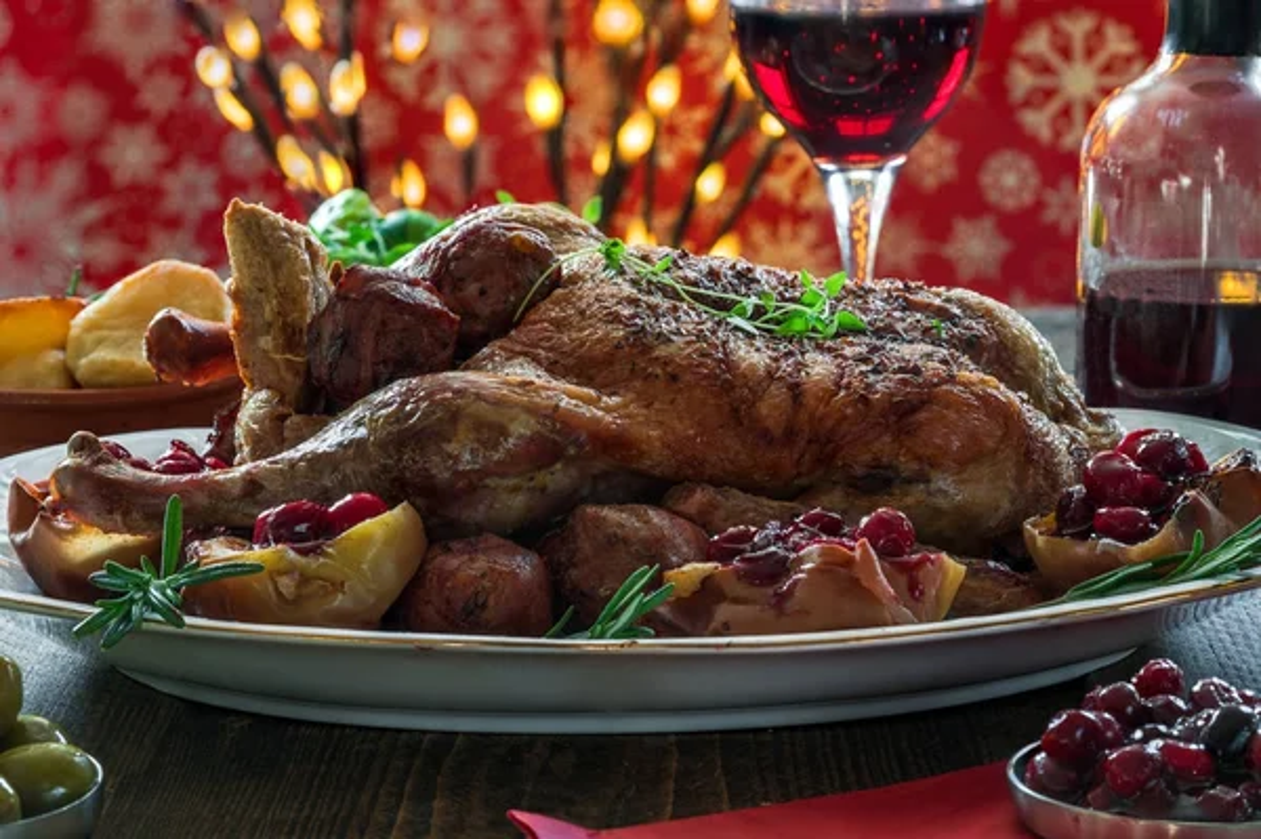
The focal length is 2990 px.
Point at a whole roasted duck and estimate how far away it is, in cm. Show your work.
Position in the image: (633, 396)
Edges: (78, 438), (1112, 430)
Size in the image = sqrt((1112 - 78)^2 + (438 - 430)^2) = 1034 px
Physical size: about 32.2 cm
Depth = focal length * physical size / size in the image = 2990 * 32.2 / 1034 = 93.1 cm
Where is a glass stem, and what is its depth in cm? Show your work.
Position in the image: (860, 211)
Edges: (856, 280), (862, 169)
Size in the image = sqrt((862 - 856)^2 + (280 - 169)^2) = 111 px
Physical size: about 4.4 cm
Depth = focal length * physical size / size in the image = 2990 * 4.4 / 111 = 118.5 cm
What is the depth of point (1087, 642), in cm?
84.9
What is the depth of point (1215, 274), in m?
1.146
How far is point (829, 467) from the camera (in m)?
0.935
